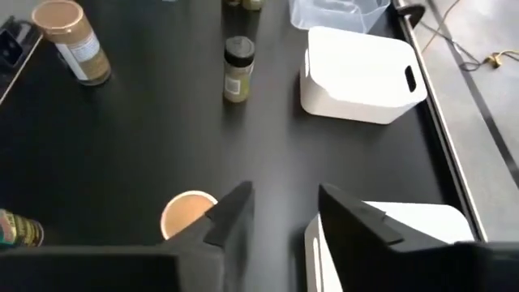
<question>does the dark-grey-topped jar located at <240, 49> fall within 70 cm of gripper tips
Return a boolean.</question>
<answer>true</answer>
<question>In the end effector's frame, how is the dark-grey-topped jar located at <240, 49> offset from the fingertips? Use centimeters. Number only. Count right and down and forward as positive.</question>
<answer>-4.5, -5.4, 30.2</answer>
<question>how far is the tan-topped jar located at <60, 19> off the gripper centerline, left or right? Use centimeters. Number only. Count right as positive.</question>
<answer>-27.7</answer>
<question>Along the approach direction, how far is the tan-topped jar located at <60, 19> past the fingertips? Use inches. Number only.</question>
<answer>11.0</answer>
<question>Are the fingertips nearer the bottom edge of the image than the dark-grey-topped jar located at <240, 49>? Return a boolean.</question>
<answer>true</answer>
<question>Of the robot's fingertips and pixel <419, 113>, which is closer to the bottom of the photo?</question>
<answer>the robot's fingertips</answer>
